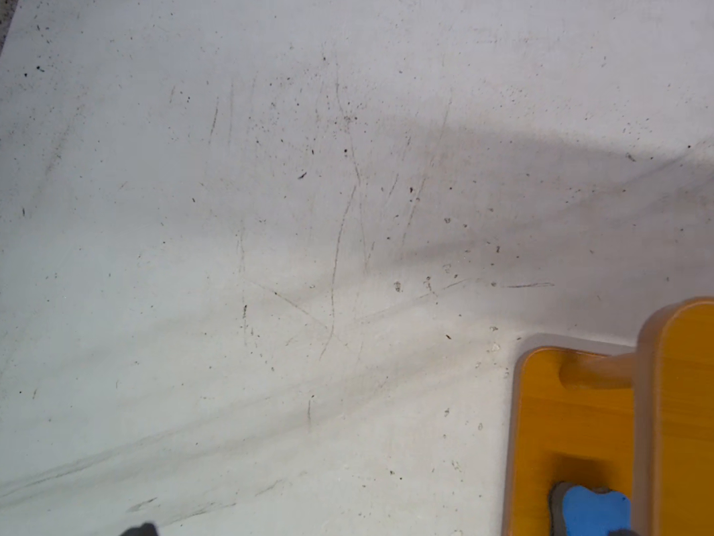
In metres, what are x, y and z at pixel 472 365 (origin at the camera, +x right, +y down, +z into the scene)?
(0.072, 0.056, 0.270)

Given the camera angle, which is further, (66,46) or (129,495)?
(66,46)

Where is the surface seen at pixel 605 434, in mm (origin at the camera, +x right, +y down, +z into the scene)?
(144, 90, 247)

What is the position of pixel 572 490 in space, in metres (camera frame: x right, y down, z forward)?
(0.114, 0.109, 0.224)

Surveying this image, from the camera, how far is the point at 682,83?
31.2 centimetres

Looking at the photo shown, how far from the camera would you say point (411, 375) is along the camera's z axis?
0.271 m

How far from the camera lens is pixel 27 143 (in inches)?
12.78

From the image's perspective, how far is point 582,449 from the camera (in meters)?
0.246

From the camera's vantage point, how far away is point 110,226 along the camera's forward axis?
0.307 metres

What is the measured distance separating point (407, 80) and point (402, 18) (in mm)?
48

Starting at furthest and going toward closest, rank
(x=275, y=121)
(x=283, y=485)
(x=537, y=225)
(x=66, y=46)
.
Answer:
(x=66, y=46)
(x=275, y=121)
(x=537, y=225)
(x=283, y=485)

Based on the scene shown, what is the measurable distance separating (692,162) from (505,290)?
0.512ft

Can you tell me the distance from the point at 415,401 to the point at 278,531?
10.4 cm

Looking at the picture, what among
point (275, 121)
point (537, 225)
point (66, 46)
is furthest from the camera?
point (66, 46)

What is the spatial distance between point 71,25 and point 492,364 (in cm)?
36.7

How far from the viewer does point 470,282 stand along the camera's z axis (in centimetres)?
28.3

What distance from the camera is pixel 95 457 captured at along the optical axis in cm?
26.9

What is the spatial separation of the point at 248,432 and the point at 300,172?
158 millimetres

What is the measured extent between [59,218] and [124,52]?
0.119 metres

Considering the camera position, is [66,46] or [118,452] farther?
[66,46]

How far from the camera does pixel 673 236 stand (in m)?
0.284

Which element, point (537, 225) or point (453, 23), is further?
point (453, 23)

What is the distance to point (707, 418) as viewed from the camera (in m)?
0.122
